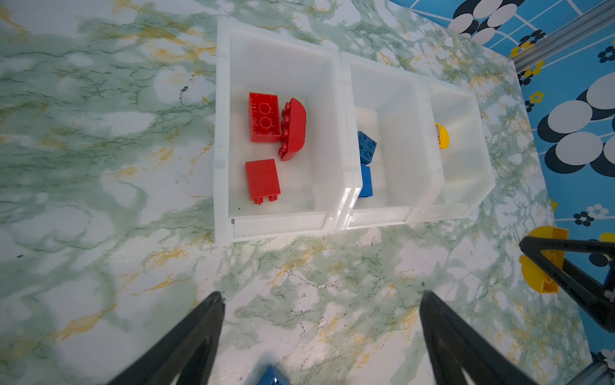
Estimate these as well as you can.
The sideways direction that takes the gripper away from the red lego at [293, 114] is right.
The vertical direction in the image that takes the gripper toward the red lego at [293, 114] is up.
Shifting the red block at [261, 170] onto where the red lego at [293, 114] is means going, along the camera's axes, 3.4 cm to the right, 6.0 cm up and 1.0 cm forward.
